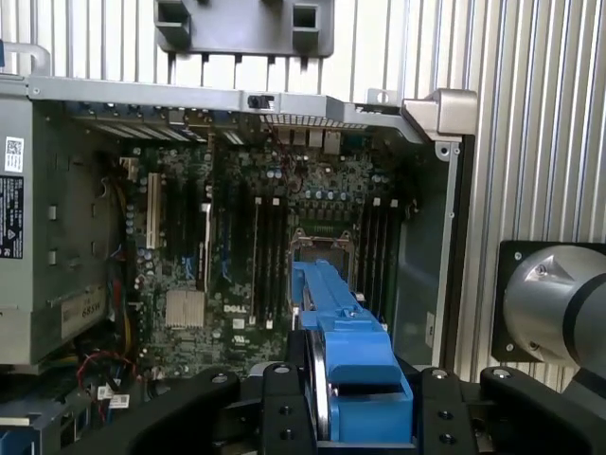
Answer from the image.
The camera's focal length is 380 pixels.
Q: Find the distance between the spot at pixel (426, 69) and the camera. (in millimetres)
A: about 455 mm
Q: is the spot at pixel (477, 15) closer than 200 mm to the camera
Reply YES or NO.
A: NO
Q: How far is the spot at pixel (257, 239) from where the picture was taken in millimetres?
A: about 441 mm
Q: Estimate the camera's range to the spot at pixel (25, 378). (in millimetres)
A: about 366 mm
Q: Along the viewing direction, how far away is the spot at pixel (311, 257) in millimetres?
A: about 446 mm
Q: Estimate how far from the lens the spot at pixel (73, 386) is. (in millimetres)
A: about 373 mm
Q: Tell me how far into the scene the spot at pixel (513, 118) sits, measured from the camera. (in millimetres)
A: about 466 mm
